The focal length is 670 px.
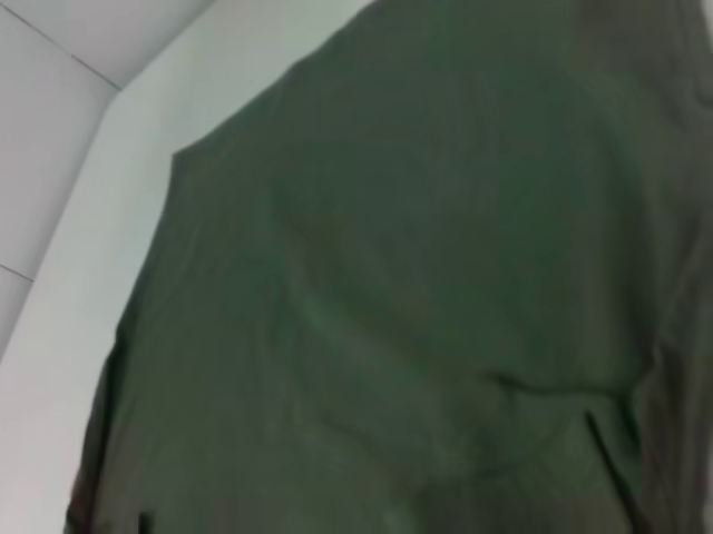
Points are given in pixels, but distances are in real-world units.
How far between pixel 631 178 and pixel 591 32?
10.7cm

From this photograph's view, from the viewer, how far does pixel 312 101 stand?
22.28 inches

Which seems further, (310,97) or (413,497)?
(310,97)

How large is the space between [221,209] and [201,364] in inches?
6.38

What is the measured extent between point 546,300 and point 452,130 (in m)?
0.149

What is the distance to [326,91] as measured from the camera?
1.824ft

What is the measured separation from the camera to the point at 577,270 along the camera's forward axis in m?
0.288

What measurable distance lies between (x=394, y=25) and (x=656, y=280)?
13.46 inches

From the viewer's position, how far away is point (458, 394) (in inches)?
11.90

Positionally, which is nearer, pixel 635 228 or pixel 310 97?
pixel 635 228

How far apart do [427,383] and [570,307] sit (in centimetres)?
7.7

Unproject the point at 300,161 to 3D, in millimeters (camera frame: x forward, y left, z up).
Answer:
(528, 48, 86)

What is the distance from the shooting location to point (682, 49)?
0.311m

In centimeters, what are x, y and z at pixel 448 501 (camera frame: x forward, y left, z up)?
(27.9, -3.5, -9.5)

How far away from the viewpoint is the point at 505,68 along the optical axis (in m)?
0.397

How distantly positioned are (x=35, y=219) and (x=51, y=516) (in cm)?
58.1

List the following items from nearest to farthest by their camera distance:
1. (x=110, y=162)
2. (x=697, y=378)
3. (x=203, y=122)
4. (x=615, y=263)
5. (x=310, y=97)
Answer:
(x=697, y=378), (x=615, y=263), (x=310, y=97), (x=203, y=122), (x=110, y=162)

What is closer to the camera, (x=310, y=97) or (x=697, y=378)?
(x=697, y=378)

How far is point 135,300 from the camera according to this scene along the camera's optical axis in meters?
0.630

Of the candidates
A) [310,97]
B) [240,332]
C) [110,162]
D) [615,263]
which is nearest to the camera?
[615,263]

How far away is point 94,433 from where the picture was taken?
1.809 ft

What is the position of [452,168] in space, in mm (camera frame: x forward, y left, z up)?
(386, -52, 59)

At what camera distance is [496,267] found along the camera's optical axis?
32.4cm
